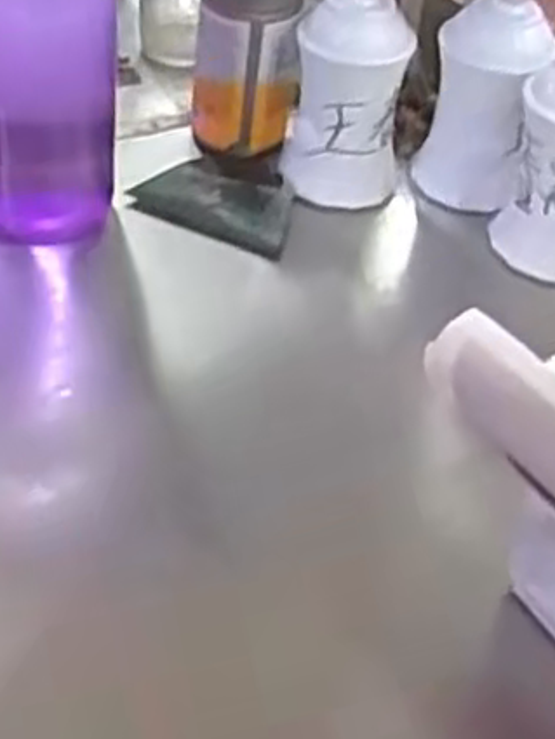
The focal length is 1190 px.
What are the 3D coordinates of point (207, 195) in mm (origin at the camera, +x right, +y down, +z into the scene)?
(-34, -85, 582)

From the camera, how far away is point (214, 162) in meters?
0.60

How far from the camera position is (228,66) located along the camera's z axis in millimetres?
585

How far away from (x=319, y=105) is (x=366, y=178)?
0.05m

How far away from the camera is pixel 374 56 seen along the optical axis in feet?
1.81

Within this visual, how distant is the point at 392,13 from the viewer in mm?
547

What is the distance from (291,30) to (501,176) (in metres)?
0.13

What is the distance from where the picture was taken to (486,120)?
0.58m

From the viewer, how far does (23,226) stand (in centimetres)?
56.1

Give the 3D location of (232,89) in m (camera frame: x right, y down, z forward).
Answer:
(-0.022, -0.142, 0.596)

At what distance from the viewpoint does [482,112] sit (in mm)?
581

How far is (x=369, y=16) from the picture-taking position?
0.55 m

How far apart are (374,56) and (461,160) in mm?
79

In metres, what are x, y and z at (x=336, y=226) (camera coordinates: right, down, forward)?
(0.030, -0.073, 0.609)

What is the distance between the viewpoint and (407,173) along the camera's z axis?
62.2 centimetres
